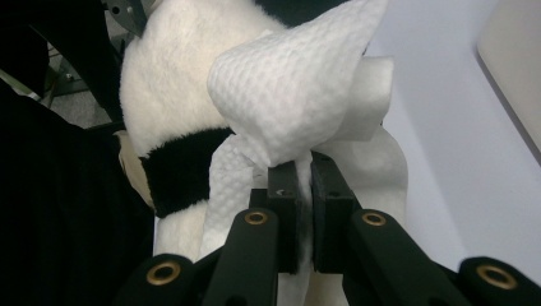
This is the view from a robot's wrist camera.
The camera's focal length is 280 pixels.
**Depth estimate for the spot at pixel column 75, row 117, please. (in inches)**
46in

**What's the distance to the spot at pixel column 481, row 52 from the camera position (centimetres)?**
27cm

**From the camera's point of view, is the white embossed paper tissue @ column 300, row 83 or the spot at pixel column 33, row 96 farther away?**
the spot at pixel column 33, row 96

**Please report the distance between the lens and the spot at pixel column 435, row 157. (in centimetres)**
24cm

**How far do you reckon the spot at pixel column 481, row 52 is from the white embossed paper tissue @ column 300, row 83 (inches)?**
11in

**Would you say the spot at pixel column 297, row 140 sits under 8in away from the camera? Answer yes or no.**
yes

